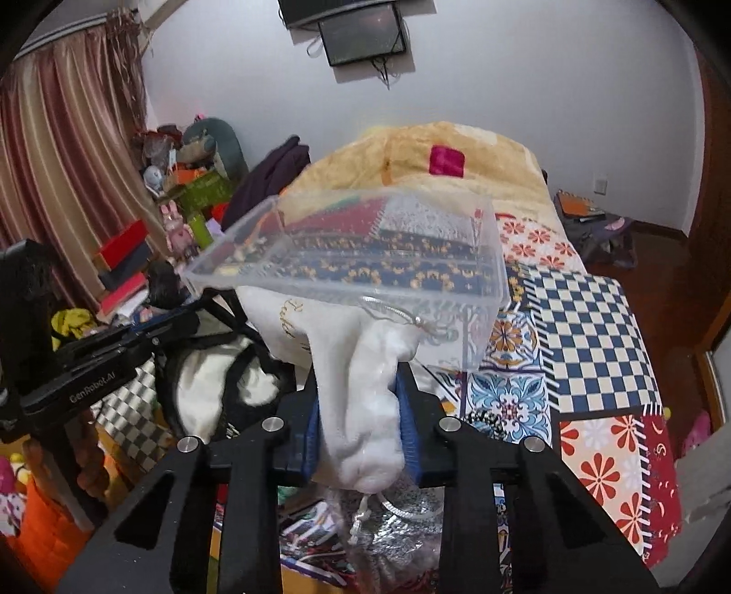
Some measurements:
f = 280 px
Tell me how far into the scene the spot at column 357, row 362 sits, measured from the camera. I need it in millimetres. Answer in a sentence.
=> Relative to the camera, the spot at column 357, row 362 sits at a depth of 111 mm.
What is the direct line distance between the spot at column 357, row 362 and the spot at column 445, row 355? I need it in millimetres. Answer in a sentence.
=> Measured point to point, the spot at column 357, row 362 and the spot at column 445, row 355 are 98 mm apart.
How far back is the spot at column 558, row 286 relative to the spot at column 445, row 355, as seen by the camera? I need it in millimetres. Answer in a sentence.
=> From the viewpoint, the spot at column 558, row 286 is farther than the spot at column 445, row 355 by approximately 51 mm.
I'm trying to figure out how much farther back the spot at column 177, row 92 is than the spot at column 191, row 314. Any idea? I need it in millimetres. Answer in a sentence.
=> Along the optical axis, the spot at column 177, row 92 lies beyond the spot at column 191, row 314 by 1104 mm.
Tell me the distance from the viewpoint to the spot at column 193, row 138. I need it in millimetres. Answer in a sentence.
=> From where the picture was taken, the spot at column 193, row 138 is about 1420 mm away.
